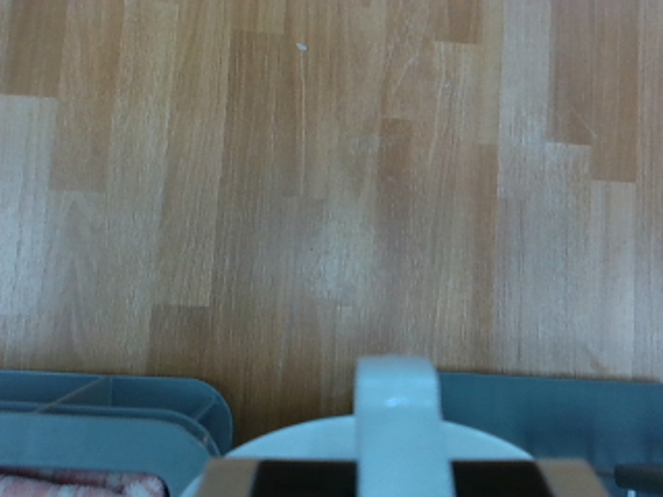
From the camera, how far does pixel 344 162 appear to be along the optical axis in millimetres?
331

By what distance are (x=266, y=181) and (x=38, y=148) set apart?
0.111 meters

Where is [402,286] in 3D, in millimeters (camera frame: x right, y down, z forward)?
(32, 21, 329)

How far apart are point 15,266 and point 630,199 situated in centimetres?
32.0

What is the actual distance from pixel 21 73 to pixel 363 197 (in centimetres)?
17.9

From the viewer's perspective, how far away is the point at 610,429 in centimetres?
31.3

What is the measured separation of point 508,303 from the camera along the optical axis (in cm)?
33.6

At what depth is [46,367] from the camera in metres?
0.301

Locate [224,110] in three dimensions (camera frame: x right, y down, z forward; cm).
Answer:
(-6.0, -7.0, 32.5)

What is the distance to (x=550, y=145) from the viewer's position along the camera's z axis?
1.141ft

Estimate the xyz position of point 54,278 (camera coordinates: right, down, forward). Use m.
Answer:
(-0.138, 0.015, 0.306)

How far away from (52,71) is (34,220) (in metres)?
0.075

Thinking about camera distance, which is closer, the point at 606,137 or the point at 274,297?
the point at 274,297

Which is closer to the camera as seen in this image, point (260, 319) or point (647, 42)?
point (260, 319)

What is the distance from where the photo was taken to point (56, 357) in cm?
30.2

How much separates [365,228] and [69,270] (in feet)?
0.481

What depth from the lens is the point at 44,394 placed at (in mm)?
287

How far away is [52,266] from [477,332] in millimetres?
214

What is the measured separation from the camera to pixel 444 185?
1.107ft

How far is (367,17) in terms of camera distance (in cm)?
34.1
